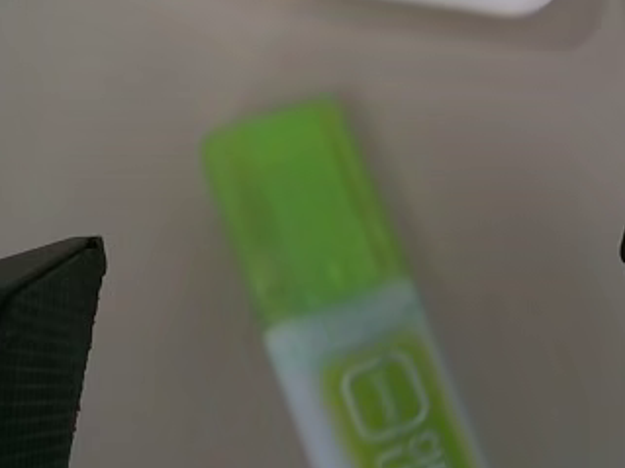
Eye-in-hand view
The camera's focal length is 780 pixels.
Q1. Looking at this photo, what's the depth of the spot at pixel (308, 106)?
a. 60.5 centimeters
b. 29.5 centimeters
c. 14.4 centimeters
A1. c

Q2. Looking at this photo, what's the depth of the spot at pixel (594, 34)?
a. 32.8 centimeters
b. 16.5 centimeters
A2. b

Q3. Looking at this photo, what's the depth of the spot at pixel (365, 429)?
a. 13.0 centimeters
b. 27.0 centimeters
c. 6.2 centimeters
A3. a

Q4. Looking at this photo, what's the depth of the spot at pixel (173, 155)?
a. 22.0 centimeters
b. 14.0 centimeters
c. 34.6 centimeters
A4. b

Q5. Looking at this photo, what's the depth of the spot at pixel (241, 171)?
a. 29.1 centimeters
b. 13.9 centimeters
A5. b

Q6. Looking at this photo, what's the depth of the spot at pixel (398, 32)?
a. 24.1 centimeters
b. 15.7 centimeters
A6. b

